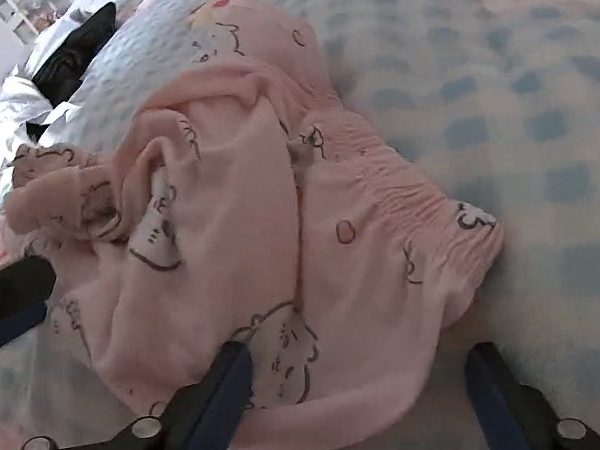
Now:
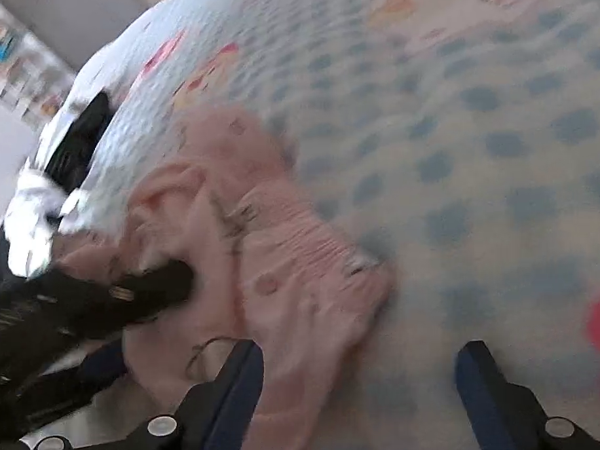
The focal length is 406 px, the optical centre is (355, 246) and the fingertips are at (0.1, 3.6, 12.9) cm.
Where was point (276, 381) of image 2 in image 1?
[351, 349]
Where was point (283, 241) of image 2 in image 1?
[358, 180]
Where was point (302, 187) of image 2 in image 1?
[372, 119]
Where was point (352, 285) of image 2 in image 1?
[469, 240]
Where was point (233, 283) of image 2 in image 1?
[298, 224]
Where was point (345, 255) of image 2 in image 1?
[450, 205]
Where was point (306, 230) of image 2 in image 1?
[389, 170]
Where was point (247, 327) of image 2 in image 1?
[311, 281]
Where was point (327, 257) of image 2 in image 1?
[422, 205]
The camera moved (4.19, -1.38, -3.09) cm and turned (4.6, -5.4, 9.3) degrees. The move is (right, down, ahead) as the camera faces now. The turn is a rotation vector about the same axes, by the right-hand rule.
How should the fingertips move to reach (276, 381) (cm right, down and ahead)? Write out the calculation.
Match in image 1: (351, 349)
Lens distortion: small
With the camera's turn undone = (351, 349) rotated by (-4.6, 5.4, -9.3) degrees = (409, 381)
Disparity in x = 409 - 276 = 133 px
Pixels from centre = 409 - 355 = 54 px
Depth = (focal length * move right - pixels from centre * move ahead) / disparity = (406 * 4.19 - 54 * (-3.09)) / 133 = (1701.14 - (-166.86)) / 133 = 1868 / 133 = 14.0 cm
Right of the camera ≈ -2.9 cm
Down from the camera ≈ 4.9 cm
From the fingertips = (right, down, depth) - fingertips = (-2.9, 4.9, 14.0) - (0.1, 3.6, 12.9) = (-3.0, 1.3, 1.1) cm
Between the fingers? maybe
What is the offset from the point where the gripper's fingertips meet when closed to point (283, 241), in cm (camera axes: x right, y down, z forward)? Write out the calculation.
Match in image 1: (358, 180)
Lens distortion: small
With the camera's turn undone = (358, 180) rotated by (-4.6, 5.4, -9.3) degrees = (388, 210)
Disparity in x = 388 - 283 = 105 px
Pixels from centre = 388 - 355 = 33 px
Depth = (focal length * move right - pixels from centre * move ahead) / disparity = (406 * 4.19 - 33 * (-3.09)) / 105 = (1701.14 - (-101.97)) / 105 = 1803.11 / 105 = 17.2 cm
Right of the camera = (x - centre x) * depth / focal length = (283 - 355) * 17.2 / 406 = -3.1 cm
Down from the camera = (y - centre y) * depth / focal length = (241 - 246) * 17.2 / 406 = -0.2 cm
From the fingertips = (right, down, depth) - fingertips = (-3.1, -0.2, 17.2) - (0.1, 3.6, 12.9) = (-3.2, -3.8, 4.3) cm
Between the fingers? no
